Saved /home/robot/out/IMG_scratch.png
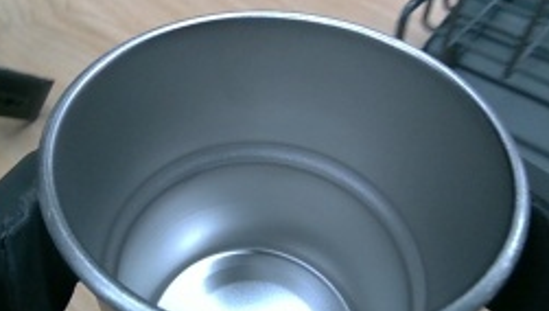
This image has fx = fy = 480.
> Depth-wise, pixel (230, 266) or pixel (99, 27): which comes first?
pixel (230, 266)
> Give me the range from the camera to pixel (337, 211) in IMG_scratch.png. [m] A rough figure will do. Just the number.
0.12
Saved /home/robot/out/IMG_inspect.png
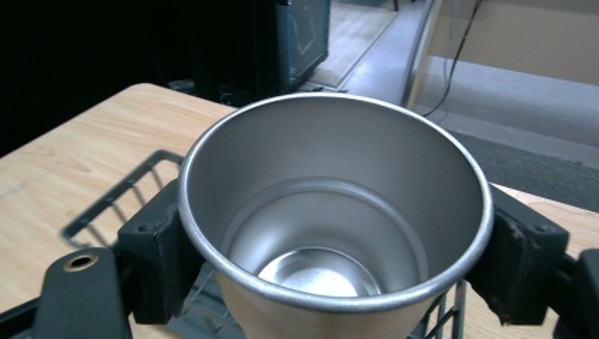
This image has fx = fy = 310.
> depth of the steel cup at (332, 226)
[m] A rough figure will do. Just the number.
0.13
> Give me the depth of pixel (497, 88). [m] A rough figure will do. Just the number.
1.82
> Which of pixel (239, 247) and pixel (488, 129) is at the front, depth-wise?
pixel (239, 247)
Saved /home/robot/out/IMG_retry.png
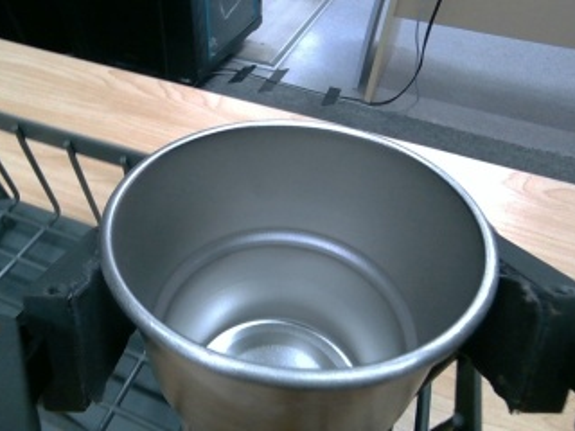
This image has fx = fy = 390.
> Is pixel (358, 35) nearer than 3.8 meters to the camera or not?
yes
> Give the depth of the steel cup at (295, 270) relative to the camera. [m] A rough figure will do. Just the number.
0.12
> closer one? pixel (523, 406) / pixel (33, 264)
pixel (523, 406)
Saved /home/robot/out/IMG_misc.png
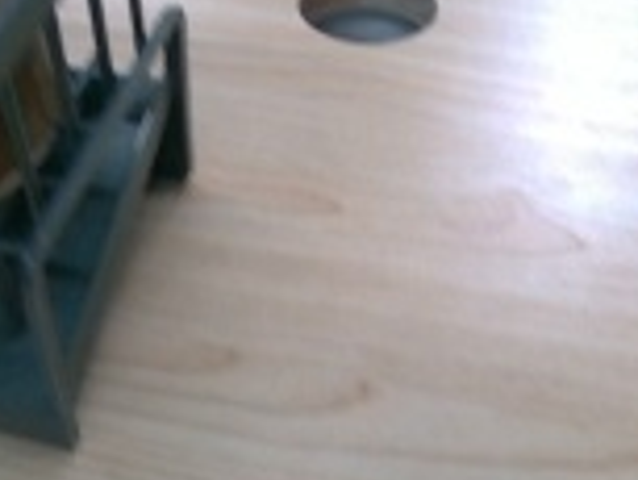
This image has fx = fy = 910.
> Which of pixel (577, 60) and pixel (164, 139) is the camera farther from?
pixel (577, 60)
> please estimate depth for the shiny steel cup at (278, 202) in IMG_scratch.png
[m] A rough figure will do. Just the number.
0.13
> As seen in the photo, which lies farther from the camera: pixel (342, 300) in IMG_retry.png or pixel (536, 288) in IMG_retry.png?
pixel (342, 300) in IMG_retry.png
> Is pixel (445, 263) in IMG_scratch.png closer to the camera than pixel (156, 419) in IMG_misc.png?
yes
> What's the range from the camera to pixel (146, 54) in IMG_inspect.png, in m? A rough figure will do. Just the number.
1.28
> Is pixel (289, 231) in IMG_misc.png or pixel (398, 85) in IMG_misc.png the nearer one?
pixel (289, 231) in IMG_misc.png
